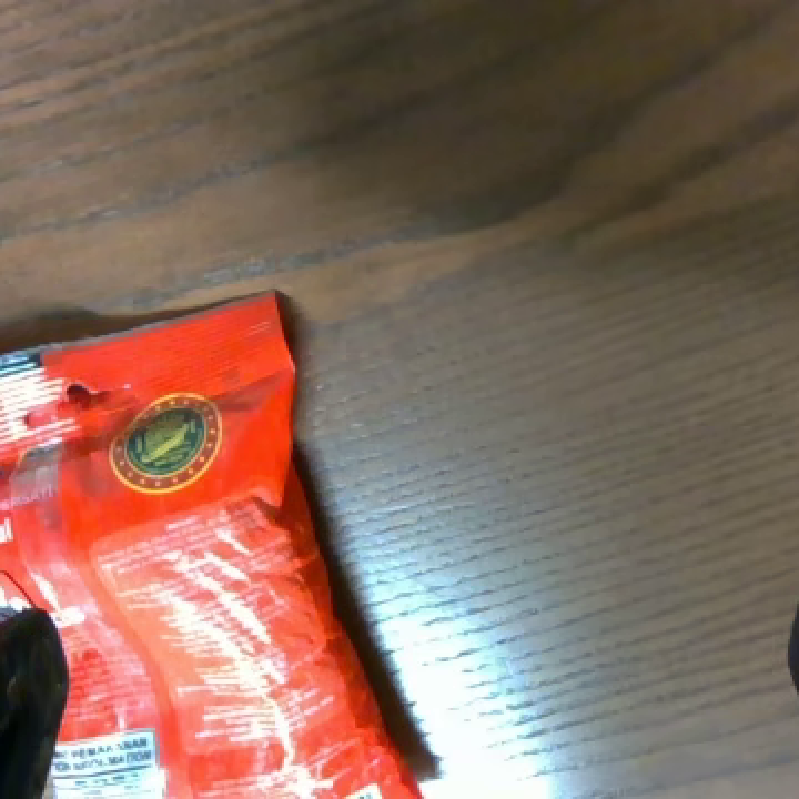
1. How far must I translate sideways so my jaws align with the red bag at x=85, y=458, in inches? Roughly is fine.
3 to the left
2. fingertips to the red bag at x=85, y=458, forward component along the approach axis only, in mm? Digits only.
86
